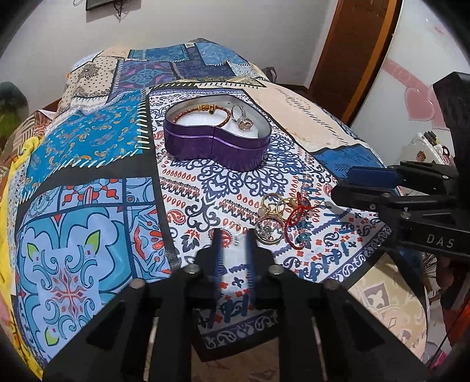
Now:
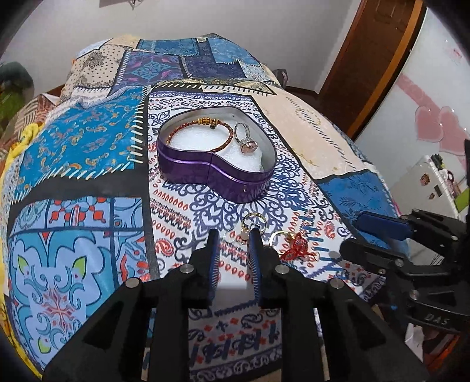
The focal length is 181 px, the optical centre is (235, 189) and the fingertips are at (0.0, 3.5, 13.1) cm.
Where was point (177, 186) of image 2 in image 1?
[184, 163]
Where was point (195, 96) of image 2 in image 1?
[192, 92]
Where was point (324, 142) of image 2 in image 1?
[315, 123]
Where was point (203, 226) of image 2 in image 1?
[211, 192]
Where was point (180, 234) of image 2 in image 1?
[190, 202]
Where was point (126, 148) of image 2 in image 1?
[133, 138]
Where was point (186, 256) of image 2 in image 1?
[198, 222]
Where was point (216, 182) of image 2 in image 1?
[219, 156]
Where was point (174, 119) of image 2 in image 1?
[177, 107]
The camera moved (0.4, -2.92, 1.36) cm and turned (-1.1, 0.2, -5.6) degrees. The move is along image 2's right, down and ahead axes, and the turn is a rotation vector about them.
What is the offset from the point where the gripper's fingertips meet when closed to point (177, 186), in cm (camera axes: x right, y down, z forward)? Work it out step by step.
Same point in image 1: (184, 163)
Lens distortion: too large to triangulate
Estimated depth ≈ 14.4 cm
Right of the camera ≈ -4.8 cm
Down from the camera ≈ -0.2 cm
Offset = (right, down, depth) - fingertips = (-4.8, -0.2, 14.4) - (0.0, 3.5, 13.1) = (-4.8, -3.7, 1.3) cm
Between the fingers? no
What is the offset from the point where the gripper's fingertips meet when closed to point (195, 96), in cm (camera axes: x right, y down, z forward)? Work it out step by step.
Same point in image 1: (192, 92)
Lens distortion: too large to triangulate
Estimated depth ≈ 24.0 cm
Right of the camera ≈ -6.0 cm
Down from the camera ≈ -13.9 cm
Offset = (right, down, depth) - fingertips = (-6.0, -13.9, 24.0) - (0.0, 3.5, 13.1) = (-6.0, -17.4, 10.9) cm
Between the fingers? no
